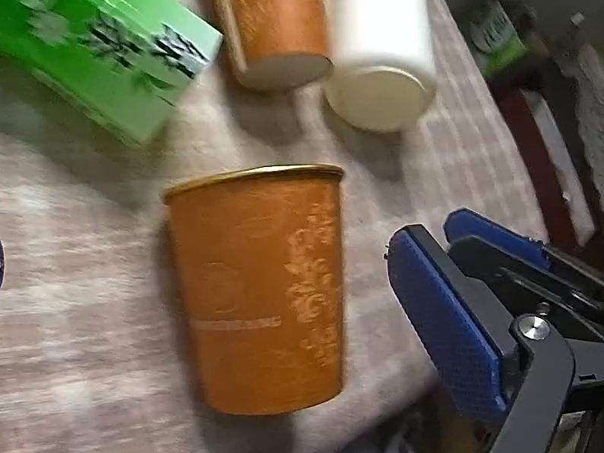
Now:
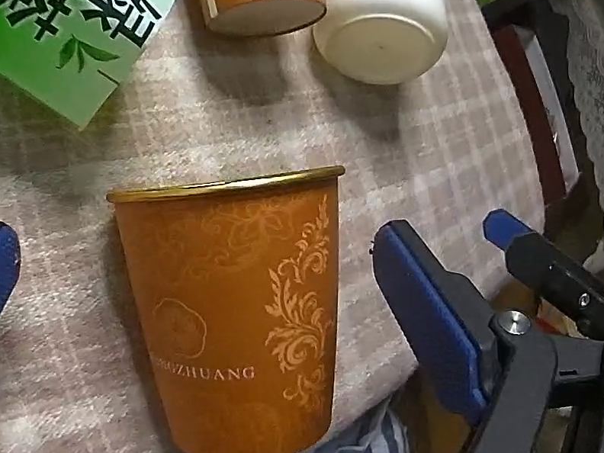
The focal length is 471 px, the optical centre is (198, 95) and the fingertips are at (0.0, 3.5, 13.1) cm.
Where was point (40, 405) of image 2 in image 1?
[94, 373]
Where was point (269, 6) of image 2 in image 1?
[286, 61]
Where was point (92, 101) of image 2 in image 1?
[154, 120]
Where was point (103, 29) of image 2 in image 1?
[166, 65]
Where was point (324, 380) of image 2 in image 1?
[335, 340]
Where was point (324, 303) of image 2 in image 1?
[333, 270]
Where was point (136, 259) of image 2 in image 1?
[185, 238]
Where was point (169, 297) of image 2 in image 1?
[211, 261]
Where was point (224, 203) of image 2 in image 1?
[253, 184]
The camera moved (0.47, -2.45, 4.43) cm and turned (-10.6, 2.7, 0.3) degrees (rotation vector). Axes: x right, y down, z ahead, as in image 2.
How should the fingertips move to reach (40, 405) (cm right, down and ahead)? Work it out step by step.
Same point in image 1: (94, 373)
Lens distortion: too large to triangulate
Depth by eye ≈ 12.0 cm
Right of the camera ≈ -5.0 cm
Down from the camera ≈ 9.9 cm
From the fingertips = (right, down, depth) - fingertips = (-5.0, 9.9, 12.0) - (0.0, 3.5, 13.1) = (-5.0, 6.4, -1.1) cm
Between the fingers? no
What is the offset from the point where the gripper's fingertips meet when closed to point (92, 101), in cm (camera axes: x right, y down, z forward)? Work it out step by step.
Same point in image 1: (154, 120)
Lens distortion: small
With the camera's turn undone = (154, 120) rotated by (10.6, -2.7, -0.3) degrees = (131, 33)
Shift in y = 33 - 101 = -68 px
Pixels from centre = 33 - 95 = -62 px
Depth = (focal length × move down - pixels from centre × move ahead) / shift = (471 × (-2.45) - (-62) × 4.43) / (-68) = (-1153.95 - (-274.66)) / (-68) = -879.29 / (-68) = 12.9 cm
Right of the camera = (x - centre x) × depth / focal length = (92 - 198) × 12.9 / 471 = -2.9 cm
Down from the camera = (y - centre y) × depth / focal length = (101 - 95) × 12.9 / 471 = 0.2 cm
From the fingertips = (right, down, depth) - fingertips = (-2.9, 0.2, 12.9) - (0.0, 3.5, 13.1) = (-2.9, -3.3, -0.2) cm
Between the fingers? no
